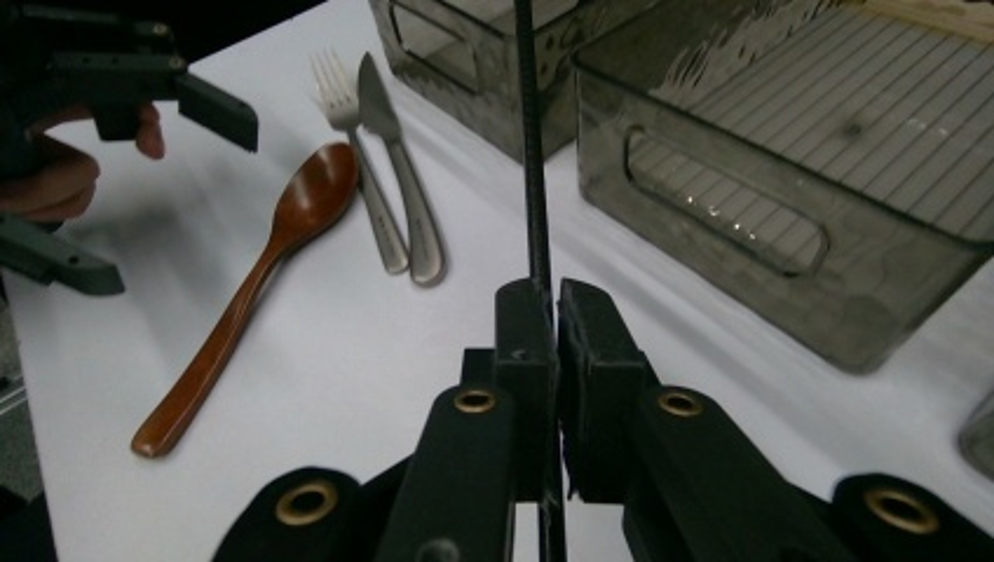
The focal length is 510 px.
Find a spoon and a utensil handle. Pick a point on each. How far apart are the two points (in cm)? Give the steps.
Spoon: at (320, 193), depth ≈ 27.6 cm
Utensil handle: at (423, 228), depth ≈ 25.8 cm
Gap in the image plane ≈ 6.2 cm
Depth gap = 27.6 - 25.8 = 1.8 cm
Total distance = √(gap in the image plane² + depth gap²) = √(6.2² + 1.8²) = 6.5 cm
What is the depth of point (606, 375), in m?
0.071
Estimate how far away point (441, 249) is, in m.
0.249
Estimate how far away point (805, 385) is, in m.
0.187
